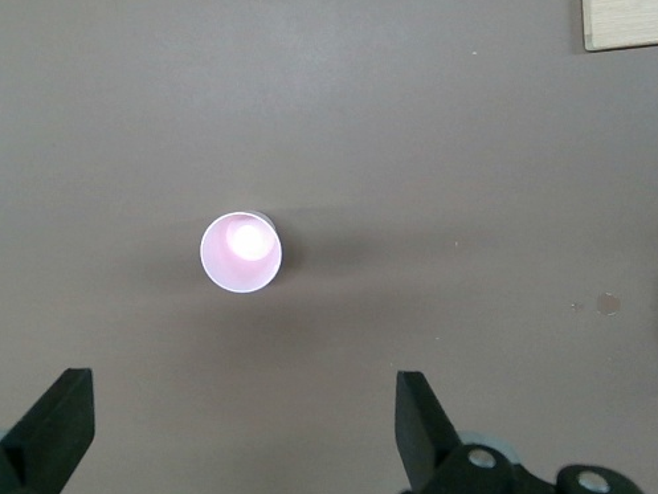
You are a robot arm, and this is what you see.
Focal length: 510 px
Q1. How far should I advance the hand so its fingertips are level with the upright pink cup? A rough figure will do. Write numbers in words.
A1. thirty-nine centimetres

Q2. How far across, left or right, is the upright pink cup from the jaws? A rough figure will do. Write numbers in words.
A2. left: three centimetres

